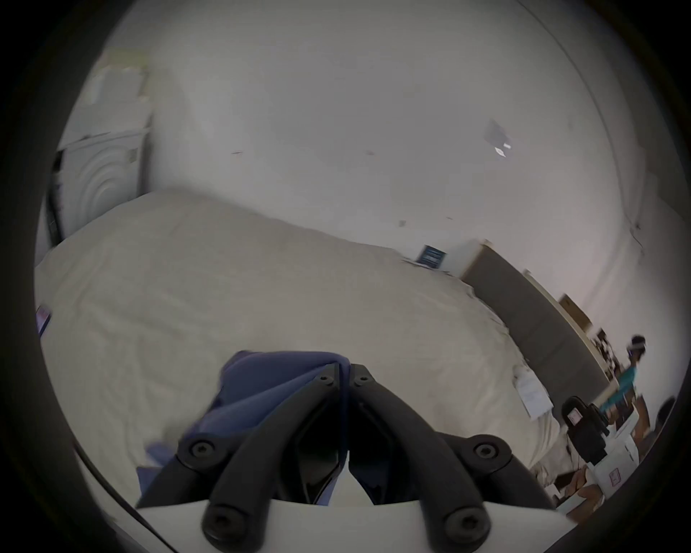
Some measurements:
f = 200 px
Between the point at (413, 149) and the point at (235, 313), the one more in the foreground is the point at (235, 313).
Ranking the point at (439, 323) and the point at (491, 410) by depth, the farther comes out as the point at (439, 323).
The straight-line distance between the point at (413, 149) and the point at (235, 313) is 107.6 cm.
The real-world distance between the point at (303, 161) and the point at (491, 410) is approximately 128.3 cm.
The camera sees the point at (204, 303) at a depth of 40.5 cm.
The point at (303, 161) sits 89.8 cm from the camera.
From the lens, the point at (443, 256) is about 128.8 cm away.
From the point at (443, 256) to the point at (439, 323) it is 72.0 cm.
